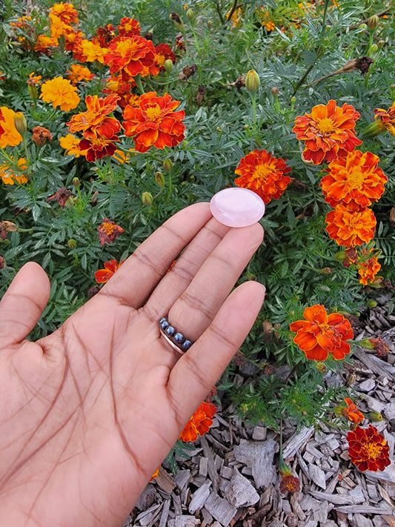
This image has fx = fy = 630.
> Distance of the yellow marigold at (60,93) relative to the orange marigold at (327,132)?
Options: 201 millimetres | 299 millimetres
299 millimetres
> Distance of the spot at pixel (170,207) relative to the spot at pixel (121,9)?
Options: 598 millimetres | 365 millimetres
365 millimetres
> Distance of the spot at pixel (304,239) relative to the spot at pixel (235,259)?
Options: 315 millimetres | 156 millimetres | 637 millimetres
156 millimetres
